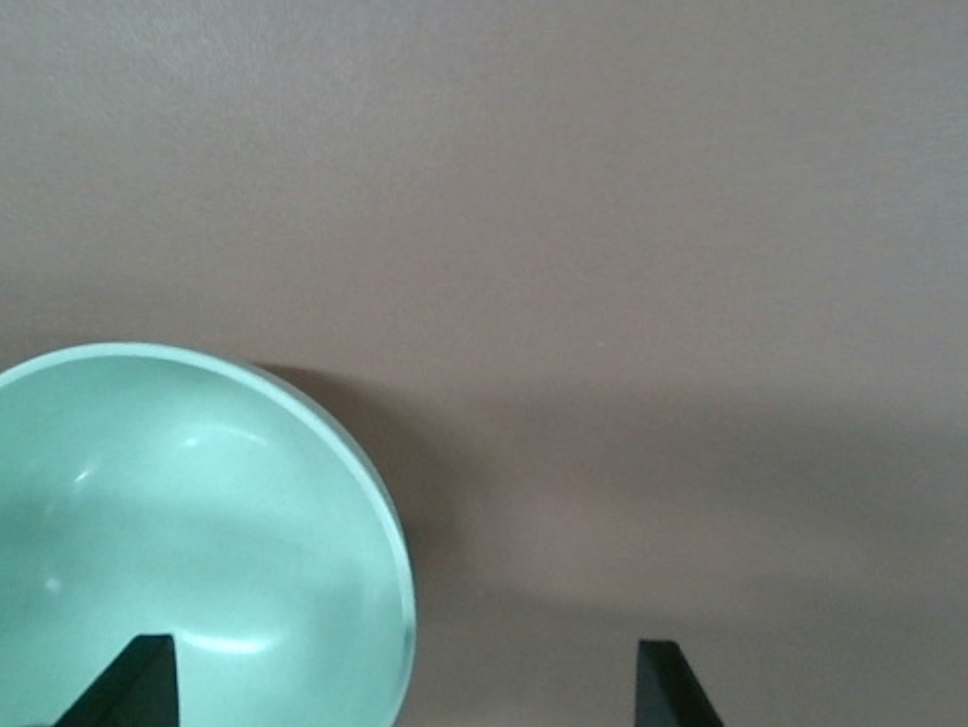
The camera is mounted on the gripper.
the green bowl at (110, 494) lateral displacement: left 9.6 centimetres
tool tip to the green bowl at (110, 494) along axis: 7.7 centimetres
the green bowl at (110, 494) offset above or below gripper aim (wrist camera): up 1.4 centimetres
